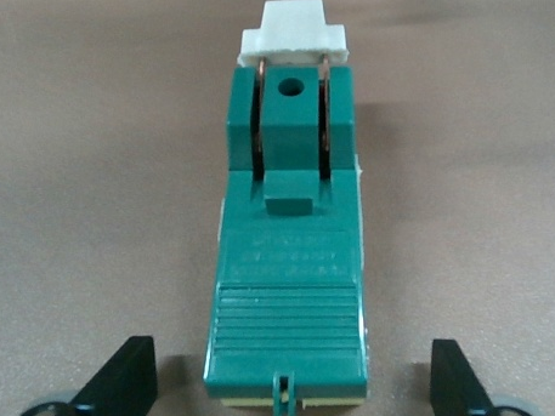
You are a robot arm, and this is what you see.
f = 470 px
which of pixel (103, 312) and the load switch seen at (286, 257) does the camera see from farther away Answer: pixel (103, 312)
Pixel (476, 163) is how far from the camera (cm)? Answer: 18.9
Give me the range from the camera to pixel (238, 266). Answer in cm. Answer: 14.0
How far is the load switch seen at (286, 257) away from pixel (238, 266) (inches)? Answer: 0.6
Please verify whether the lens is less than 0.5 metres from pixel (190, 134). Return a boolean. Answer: True
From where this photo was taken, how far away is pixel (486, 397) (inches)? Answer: 4.5
